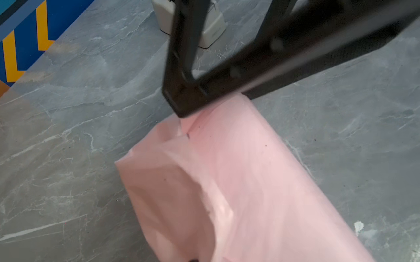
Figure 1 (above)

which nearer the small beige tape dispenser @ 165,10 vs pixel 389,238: pixel 389,238
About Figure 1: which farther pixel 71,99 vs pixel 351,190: pixel 71,99
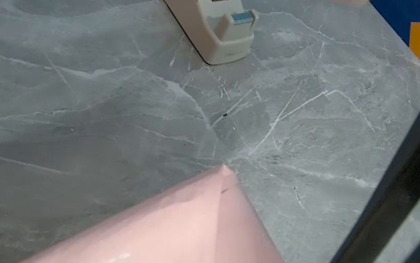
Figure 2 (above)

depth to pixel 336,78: 39.5 cm
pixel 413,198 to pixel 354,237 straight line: 2.1 cm
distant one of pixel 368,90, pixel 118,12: pixel 368,90
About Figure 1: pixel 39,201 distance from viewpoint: 28.2 cm
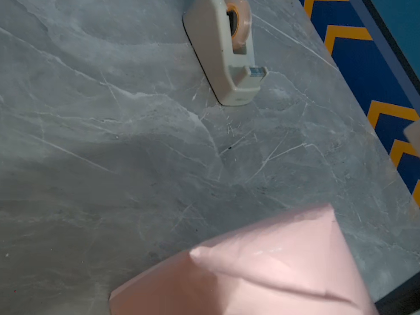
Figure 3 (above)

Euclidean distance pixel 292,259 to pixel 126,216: 14.6 cm
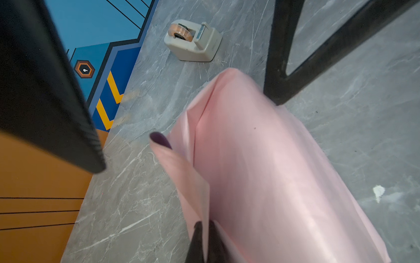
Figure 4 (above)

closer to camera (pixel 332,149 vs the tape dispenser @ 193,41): pixel 332,149
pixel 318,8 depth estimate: 23.3 cm
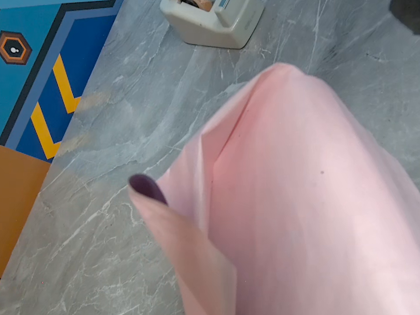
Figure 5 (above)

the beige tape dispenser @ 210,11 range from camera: 33.1 cm
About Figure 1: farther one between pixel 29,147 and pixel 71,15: pixel 71,15
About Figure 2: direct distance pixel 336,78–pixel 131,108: 24.1 cm
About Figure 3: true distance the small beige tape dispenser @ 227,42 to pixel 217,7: 3.3 cm
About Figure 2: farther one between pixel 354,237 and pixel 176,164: pixel 176,164
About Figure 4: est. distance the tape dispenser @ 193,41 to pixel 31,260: 66.7 cm
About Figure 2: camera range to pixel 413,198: 10.3 cm
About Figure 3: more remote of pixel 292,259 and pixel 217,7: pixel 217,7
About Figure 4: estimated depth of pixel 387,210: 14.6 cm
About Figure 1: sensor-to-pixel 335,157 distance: 23.8 cm
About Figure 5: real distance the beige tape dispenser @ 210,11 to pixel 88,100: 28.2 cm
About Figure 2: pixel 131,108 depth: 27.5 cm
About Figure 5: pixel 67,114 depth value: 54.3 cm
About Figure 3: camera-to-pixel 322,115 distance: 45.9 cm
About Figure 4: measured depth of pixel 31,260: 43.2 cm
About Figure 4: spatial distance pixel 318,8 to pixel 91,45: 52.2 cm
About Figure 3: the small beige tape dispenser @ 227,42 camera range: 32.3 cm
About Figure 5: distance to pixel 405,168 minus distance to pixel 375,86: -3.3 cm
